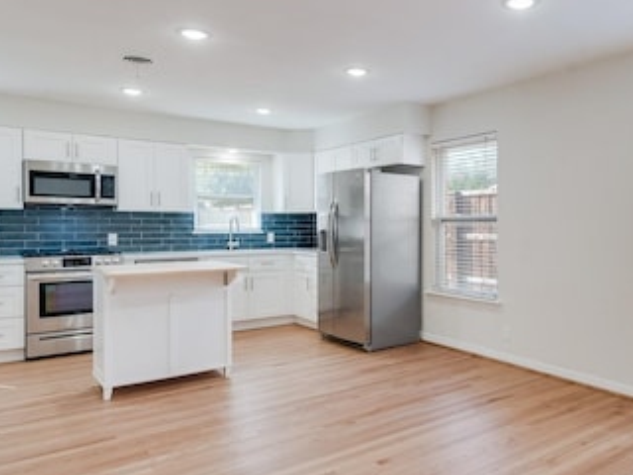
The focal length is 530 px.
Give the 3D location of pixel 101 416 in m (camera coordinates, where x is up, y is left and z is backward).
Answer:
(-1.14, 1.30, -3.88)

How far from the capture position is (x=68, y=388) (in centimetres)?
459

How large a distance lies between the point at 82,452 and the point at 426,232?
3423 mm

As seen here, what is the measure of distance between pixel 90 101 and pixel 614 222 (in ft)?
16.6

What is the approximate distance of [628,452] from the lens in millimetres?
2625

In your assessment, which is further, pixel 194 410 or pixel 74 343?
pixel 74 343

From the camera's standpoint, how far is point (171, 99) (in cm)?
559

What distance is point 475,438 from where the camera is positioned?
9.81 feet

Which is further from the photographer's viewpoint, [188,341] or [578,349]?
[188,341]

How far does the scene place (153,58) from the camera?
4.19 m

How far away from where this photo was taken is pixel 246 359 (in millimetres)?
5174

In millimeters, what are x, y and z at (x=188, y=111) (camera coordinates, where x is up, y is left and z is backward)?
(1368, 1284, -6161)

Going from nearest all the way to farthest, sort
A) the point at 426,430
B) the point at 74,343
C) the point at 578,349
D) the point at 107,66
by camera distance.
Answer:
the point at 426,430
the point at 578,349
the point at 107,66
the point at 74,343

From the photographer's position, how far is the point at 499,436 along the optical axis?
298 centimetres

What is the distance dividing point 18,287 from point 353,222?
120 inches

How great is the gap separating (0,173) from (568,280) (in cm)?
520

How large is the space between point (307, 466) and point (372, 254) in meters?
2.64

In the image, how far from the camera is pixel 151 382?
4.60m

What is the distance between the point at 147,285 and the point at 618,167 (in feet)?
11.6

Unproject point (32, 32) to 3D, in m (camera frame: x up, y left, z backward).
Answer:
(1.29, 1.70, -3.78)

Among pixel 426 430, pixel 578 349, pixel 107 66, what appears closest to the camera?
pixel 426 430

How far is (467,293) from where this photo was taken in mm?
5012

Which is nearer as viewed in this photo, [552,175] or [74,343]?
[552,175]
